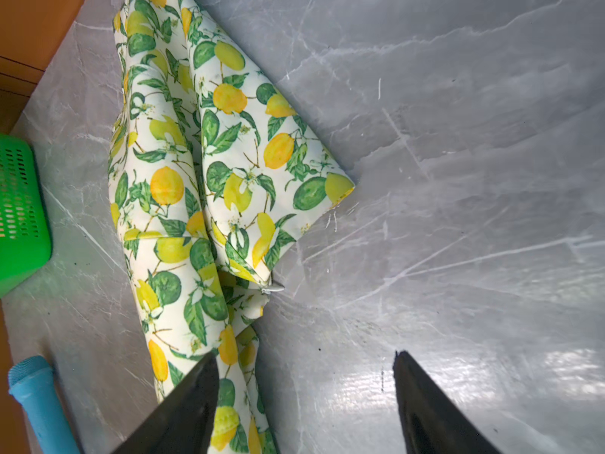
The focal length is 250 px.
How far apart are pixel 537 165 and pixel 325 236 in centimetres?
12.3

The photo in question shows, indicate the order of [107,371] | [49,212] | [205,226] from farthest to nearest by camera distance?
[49,212] > [107,371] > [205,226]

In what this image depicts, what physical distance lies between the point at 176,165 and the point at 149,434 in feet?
0.488

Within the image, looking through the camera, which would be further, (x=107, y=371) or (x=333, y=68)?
(x=107, y=371)

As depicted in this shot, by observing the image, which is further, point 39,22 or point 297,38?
point 39,22

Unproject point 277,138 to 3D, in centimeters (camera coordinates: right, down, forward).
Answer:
(-1.7, -5.7, 17.3)

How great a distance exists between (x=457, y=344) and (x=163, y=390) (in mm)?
181

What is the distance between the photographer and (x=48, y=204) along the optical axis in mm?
407

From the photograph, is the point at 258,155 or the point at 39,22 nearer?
the point at 258,155

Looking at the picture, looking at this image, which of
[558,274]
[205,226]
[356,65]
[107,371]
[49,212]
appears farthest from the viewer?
[49,212]

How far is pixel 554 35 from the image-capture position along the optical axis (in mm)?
119

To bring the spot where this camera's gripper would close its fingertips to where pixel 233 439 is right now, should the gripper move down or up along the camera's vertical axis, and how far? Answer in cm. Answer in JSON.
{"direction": "down", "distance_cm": 7.0}

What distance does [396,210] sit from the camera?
0.525ft

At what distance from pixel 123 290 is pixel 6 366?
0.492m

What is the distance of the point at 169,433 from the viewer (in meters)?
0.063

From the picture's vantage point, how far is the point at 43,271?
0.433m

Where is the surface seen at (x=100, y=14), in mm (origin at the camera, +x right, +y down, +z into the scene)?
(-242, -238, 304)

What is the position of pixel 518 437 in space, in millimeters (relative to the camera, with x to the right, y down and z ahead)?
(117, 106, 138)

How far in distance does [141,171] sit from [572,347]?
0.853 feet

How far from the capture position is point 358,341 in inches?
6.99

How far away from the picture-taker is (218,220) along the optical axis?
173 millimetres

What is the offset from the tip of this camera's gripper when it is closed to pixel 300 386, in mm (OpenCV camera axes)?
(-4, 68, 107)

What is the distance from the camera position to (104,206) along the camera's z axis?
32.7 centimetres

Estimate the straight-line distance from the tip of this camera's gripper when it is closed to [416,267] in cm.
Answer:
9.5

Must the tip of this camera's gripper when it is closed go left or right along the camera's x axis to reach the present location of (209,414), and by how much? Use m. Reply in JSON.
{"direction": "left", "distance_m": 0.033}

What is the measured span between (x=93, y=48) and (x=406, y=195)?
0.409 meters

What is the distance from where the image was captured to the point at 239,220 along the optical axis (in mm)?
168
